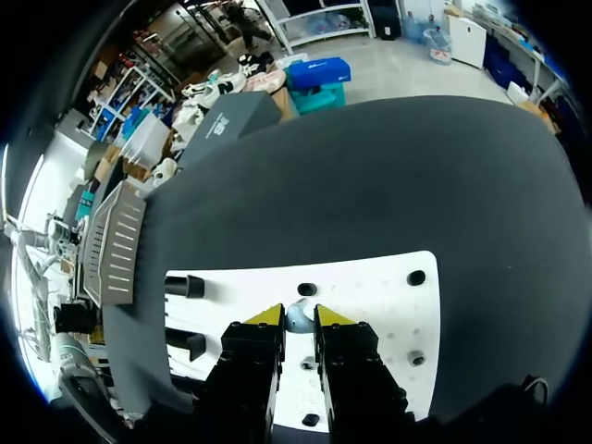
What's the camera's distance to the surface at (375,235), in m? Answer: About 0.15 m.
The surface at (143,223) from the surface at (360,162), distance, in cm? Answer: They're about 40 cm apart.
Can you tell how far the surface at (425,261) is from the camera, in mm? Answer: 122 mm.
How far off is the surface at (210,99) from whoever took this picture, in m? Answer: 0.54 m or so.
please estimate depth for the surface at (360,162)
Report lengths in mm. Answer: 170 mm, roughly.
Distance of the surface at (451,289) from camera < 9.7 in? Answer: yes
